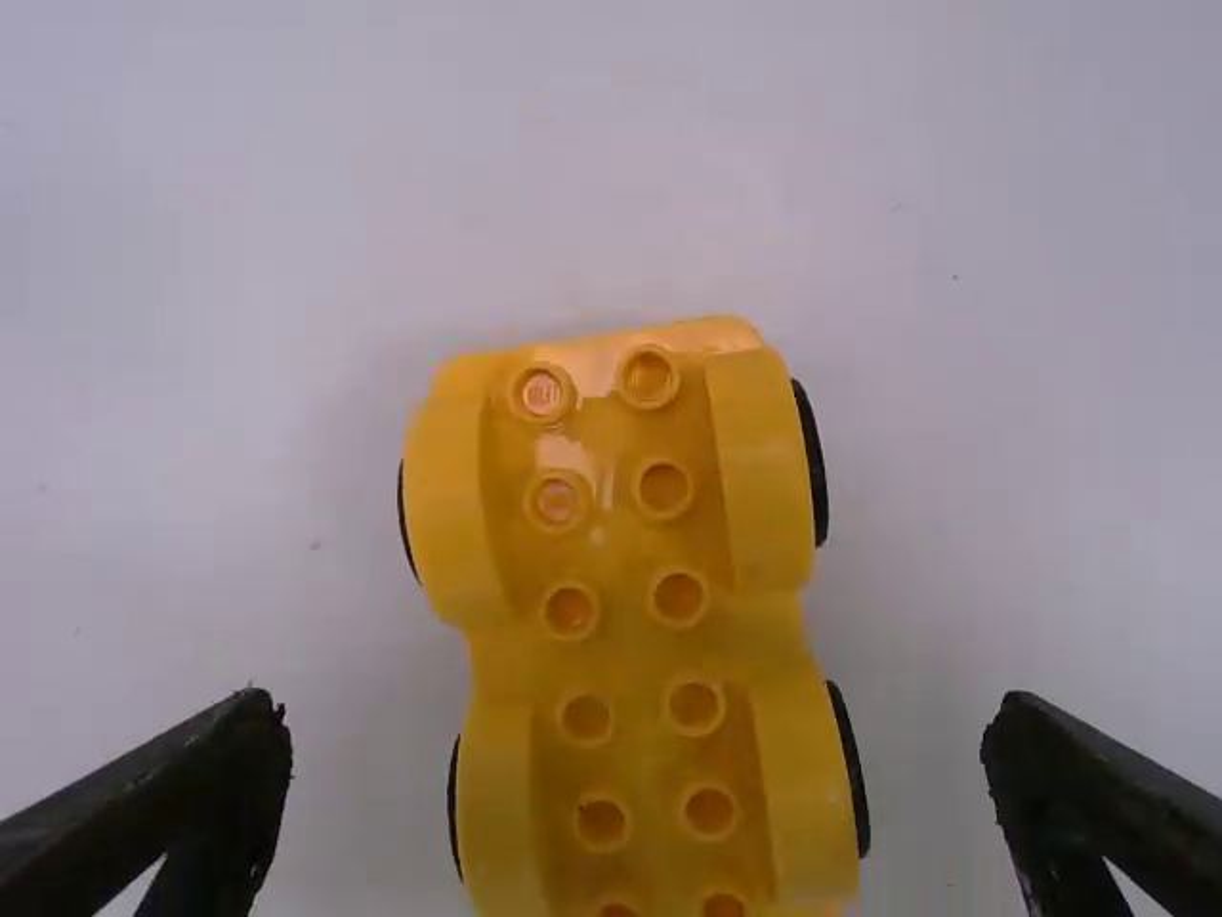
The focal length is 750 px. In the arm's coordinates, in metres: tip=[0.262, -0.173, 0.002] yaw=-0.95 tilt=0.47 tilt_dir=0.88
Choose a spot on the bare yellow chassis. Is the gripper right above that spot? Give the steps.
Bare yellow chassis: at (634, 650)
Spot straight below the gripper: (643, 703)
Error right in the picture ≈ -0.001 m
Error up in the picture ≈ 0.008 m
Picture right, in the arm's axes = (cos(yaw), sin(yaw)) = (cos(-0.95), sin(-0.95)) = (0.582, -0.813)
Picture up, in the arm's axes = (-sin(yaw), cos(yaw)) = (0.813, 0.582)
Move = error right × picture right + error up × picture up = -0.001 × (0.582, -0.813) + 0.008 × (0.813, 0.582) = (0.006, 0.005) m
Goal = tip + move = (0.262, -0.173) + (0.006, 0.005) = (0.268, -0.168) m
Distance to move = √(0.006² + 0.005²) = 0.008 m
Lined up (within 0.02 m)? 0.008 < 0.02, so yes
